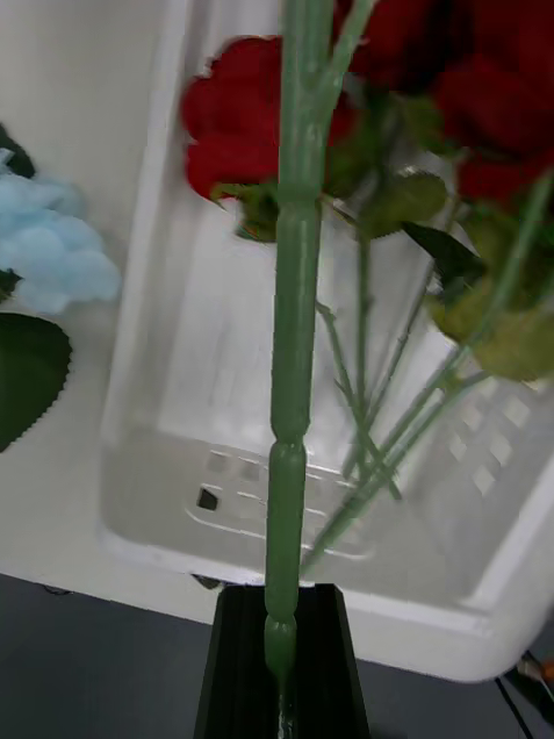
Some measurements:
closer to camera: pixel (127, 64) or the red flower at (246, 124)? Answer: The red flower at (246, 124)
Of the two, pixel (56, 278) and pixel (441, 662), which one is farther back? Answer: Pixel (441, 662)
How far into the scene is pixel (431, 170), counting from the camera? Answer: About 29 cm
